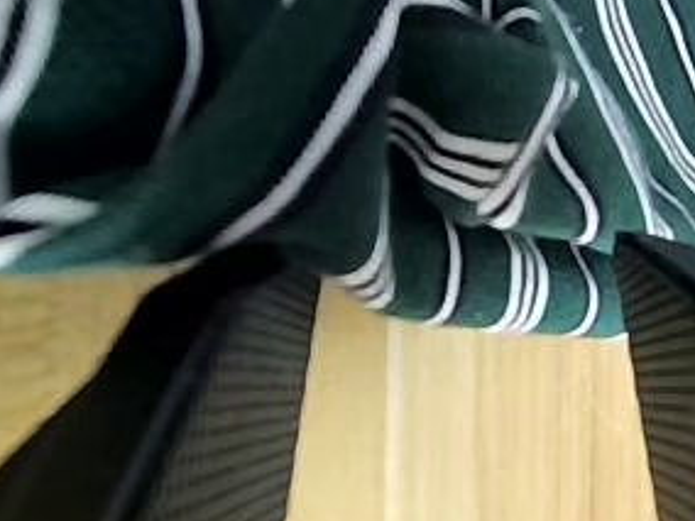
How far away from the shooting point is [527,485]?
0.553 feet

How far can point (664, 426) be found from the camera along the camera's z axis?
0.080 metres

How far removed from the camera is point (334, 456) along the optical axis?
0.134 m

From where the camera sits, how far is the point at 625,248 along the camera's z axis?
85 millimetres

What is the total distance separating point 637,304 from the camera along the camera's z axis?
0.279 ft

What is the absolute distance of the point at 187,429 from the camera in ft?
0.210

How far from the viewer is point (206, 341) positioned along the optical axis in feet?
0.227

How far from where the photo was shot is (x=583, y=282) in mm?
144

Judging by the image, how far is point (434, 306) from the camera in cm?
12.4
